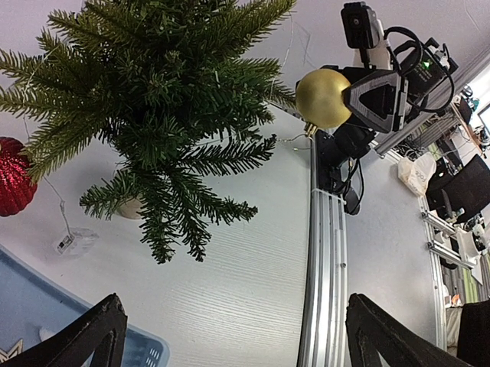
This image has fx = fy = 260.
If the gold bauble @ <320, 105> and the red bauble @ <17, 190> swapped places, which one would move leftward in the picture, the red bauble @ <17, 190> or the gold bauble @ <320, 105>?
The gold bauble

Turn the image upside down: which of the gold bauble @ <320, 105> or the red bauble @ <17, 190> would now appear higher?
The red bauble

If you had to nudge the gold bauble @ <320, 105> out of the gripper's reach, which direction, left or right, in the camera frame would you nudge it?
Right

If this photo were flipped upside down, would the red bauble @ <17, 190> appear below the gold bauble @ <320, 105>?
No

